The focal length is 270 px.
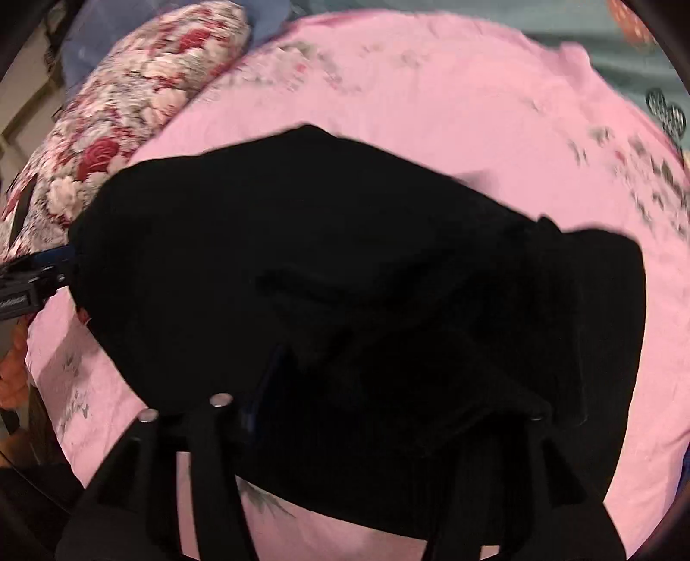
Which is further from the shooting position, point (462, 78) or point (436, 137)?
point (462, 78)

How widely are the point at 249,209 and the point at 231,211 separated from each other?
0.02 m

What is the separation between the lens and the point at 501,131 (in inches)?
7.65

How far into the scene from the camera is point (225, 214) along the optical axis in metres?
0.17

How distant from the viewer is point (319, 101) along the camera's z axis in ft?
0.82

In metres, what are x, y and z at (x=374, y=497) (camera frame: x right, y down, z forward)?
(0.015, 0.097, 0.090)

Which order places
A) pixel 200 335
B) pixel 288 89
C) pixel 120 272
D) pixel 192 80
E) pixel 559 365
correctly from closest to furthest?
pixel 559 365
pixel 200 335
pixel 120 272
pixel 288 89
pixel 192 80

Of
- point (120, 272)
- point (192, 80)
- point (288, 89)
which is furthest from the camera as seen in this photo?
point (192, 80)

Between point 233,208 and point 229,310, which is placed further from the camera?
point 233,208

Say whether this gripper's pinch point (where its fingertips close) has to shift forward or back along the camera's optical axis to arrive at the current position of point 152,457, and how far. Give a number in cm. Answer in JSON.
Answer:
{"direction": "back", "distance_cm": 8.4}

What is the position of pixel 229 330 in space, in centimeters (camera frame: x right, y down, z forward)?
(-6.4, 2.7, 14.1)

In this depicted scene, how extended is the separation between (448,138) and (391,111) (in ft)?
0.22

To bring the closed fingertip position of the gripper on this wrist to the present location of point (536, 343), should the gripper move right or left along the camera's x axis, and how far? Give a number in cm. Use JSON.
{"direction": "right", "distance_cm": 9.9}

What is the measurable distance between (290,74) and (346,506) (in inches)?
17.92

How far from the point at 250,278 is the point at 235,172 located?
0.340 ft

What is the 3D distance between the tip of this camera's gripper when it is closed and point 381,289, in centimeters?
3.9

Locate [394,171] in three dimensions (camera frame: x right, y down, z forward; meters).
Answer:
(0.037, -0.077, 0.171)

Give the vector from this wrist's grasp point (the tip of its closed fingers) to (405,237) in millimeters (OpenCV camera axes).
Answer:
(35, -62, 16)

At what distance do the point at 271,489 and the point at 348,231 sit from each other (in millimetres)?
146

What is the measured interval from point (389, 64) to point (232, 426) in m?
0.39

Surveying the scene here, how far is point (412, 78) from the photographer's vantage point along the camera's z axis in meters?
0.24

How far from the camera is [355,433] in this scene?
0.10 metres

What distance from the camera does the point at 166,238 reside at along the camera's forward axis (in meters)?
0.18

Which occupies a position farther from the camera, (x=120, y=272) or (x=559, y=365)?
(x=120, y=272)

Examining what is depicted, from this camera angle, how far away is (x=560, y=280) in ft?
0.37

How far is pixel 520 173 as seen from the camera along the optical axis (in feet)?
0.57

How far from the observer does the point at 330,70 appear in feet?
0.91
